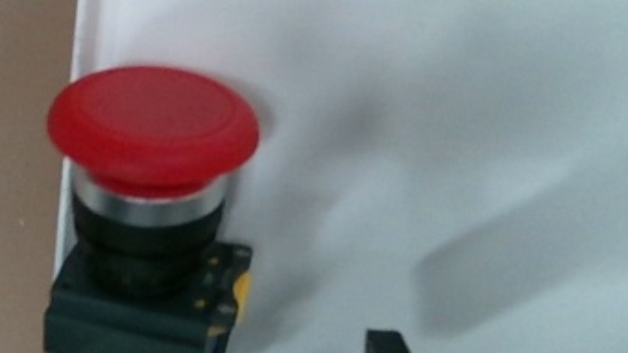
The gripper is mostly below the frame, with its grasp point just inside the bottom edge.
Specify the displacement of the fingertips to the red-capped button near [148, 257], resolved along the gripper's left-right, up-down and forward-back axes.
0.009 meters left, 0.011 meters up, 0.031 meters forward

